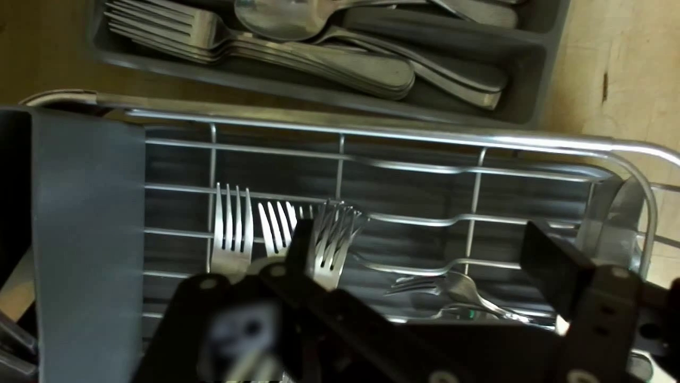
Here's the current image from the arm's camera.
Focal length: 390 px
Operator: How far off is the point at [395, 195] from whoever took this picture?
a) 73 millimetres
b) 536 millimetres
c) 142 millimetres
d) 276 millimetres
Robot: d
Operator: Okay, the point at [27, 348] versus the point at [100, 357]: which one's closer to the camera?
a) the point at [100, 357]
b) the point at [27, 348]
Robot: b
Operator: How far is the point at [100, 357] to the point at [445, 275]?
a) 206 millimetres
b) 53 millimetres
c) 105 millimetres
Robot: a
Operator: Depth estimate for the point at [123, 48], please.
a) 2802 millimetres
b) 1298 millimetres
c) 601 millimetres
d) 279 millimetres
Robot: d
